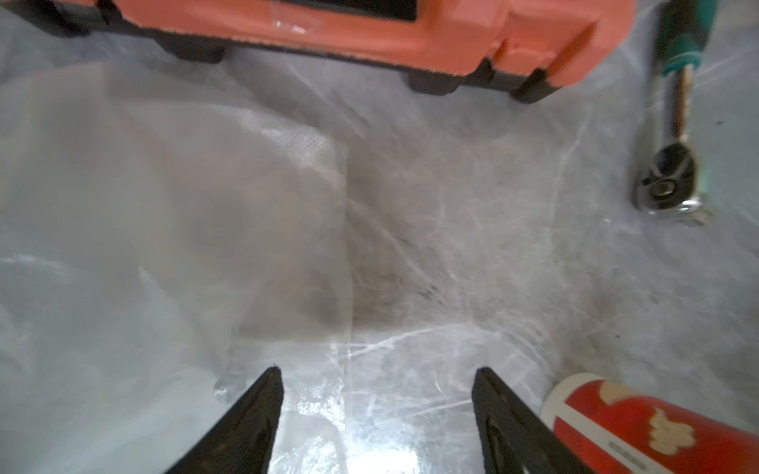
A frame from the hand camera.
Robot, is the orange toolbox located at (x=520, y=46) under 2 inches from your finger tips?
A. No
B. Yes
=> A.
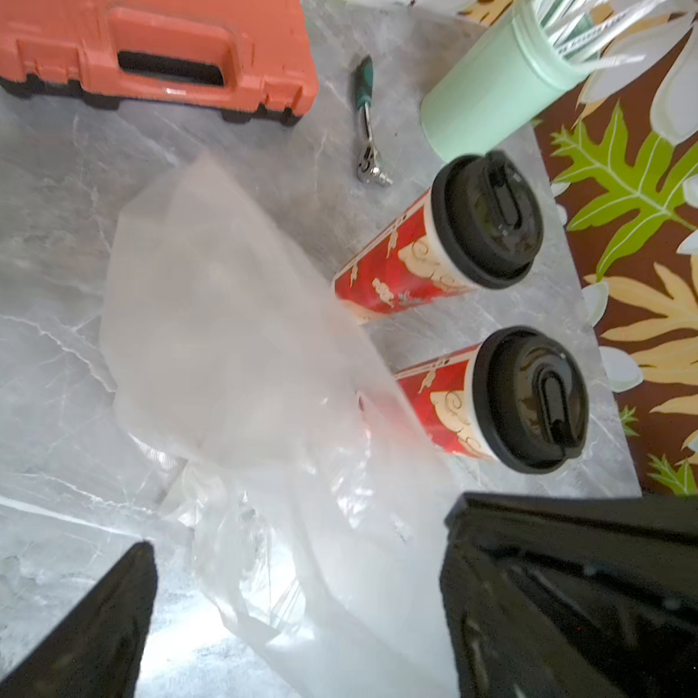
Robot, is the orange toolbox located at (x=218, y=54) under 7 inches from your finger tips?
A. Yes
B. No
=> B.
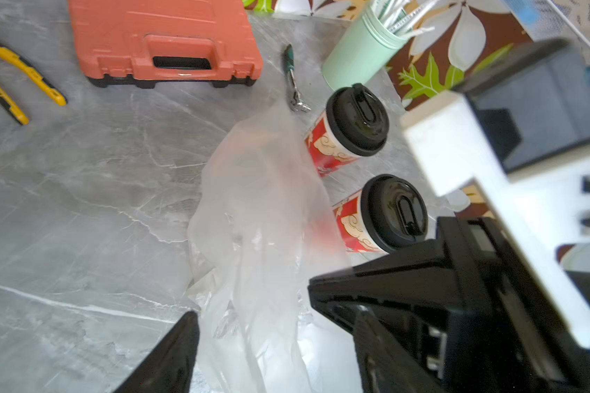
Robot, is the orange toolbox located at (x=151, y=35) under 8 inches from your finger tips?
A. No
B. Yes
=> A.
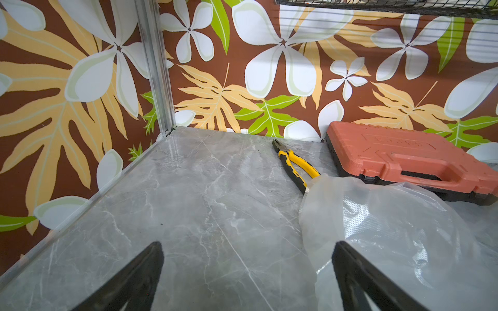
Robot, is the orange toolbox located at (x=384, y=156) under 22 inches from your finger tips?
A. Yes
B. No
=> A.
